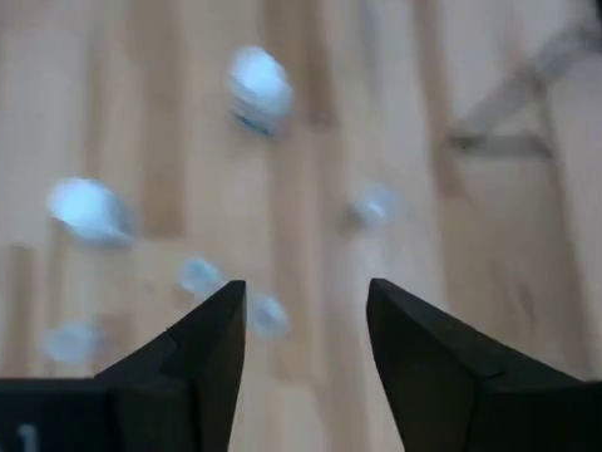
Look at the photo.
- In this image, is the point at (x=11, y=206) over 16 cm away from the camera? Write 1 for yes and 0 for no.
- 1
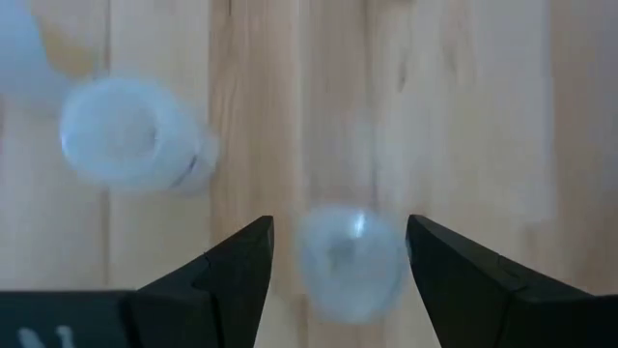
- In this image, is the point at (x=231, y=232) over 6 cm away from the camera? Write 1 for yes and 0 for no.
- 1
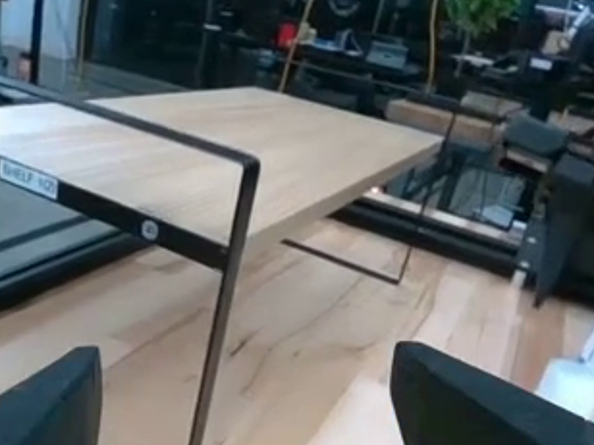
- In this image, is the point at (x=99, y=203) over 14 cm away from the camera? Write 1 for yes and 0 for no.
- 1
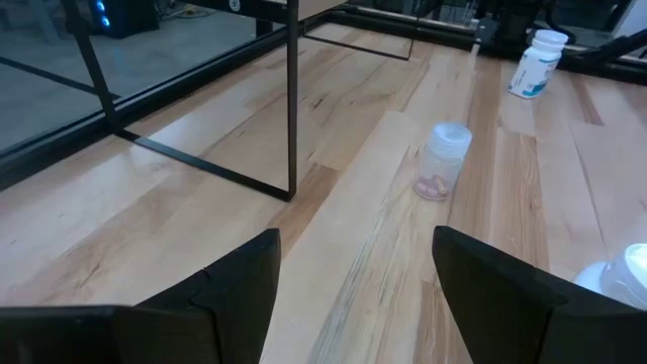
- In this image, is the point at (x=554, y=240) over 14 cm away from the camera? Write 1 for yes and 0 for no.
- 1
